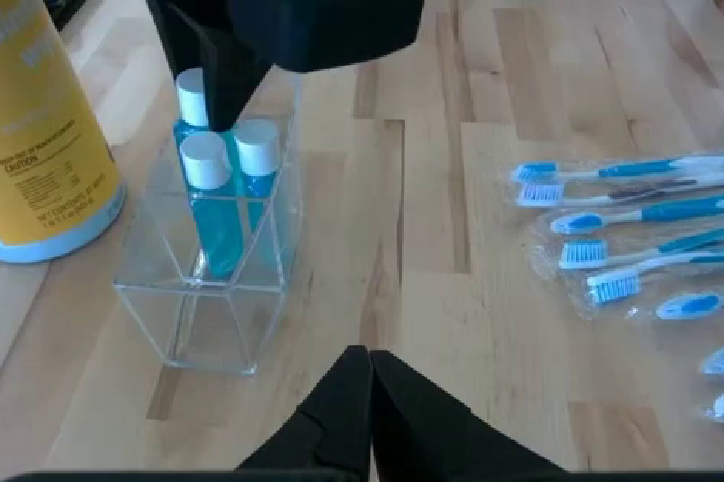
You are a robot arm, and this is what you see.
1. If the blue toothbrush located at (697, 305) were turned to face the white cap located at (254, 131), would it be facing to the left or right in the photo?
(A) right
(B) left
(B) left
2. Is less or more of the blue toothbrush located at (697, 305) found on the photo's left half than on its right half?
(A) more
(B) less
(B) less
